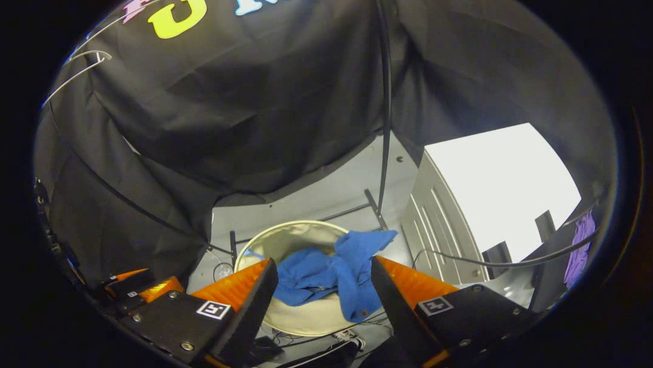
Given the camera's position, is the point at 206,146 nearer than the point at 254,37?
No

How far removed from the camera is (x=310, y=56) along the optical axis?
1.979 feet

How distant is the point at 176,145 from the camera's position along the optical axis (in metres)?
0.642

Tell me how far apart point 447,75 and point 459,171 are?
60.6 centimetres

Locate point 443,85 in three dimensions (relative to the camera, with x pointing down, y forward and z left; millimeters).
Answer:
(-503, 669, -548)

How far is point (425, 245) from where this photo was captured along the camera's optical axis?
1.828ft

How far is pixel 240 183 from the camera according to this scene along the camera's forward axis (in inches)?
37.24

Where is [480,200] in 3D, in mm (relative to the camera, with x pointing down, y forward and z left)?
(45, 317, -326)

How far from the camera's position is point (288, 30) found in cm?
48.2

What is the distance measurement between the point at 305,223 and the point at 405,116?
91.1cm

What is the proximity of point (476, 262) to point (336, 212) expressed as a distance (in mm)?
731

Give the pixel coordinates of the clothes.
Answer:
[360, 301]

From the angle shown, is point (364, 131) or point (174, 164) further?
point (364, 131)

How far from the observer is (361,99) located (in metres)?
0.859

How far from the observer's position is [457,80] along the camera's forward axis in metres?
0.571

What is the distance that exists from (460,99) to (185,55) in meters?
1.129

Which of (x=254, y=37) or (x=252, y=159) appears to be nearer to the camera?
(x=254, y=37)

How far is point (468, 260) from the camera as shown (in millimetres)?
290
